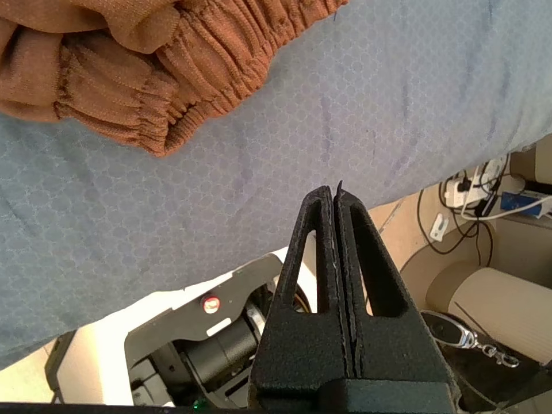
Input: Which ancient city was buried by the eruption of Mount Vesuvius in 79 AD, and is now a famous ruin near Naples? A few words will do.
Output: Pompeii, in Roman Italy
Input: Point (145, 69) is less than 200mm from camera, true? (yes/no)
Output: yes
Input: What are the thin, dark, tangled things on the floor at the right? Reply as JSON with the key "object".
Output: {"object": "cables"}
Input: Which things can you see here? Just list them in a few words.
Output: Brown gathered fabric, blue-grey cloth, black gripper, cables
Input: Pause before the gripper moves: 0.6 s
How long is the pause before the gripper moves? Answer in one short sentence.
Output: The pause is 0.6 s.
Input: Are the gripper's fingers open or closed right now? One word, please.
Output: Closed
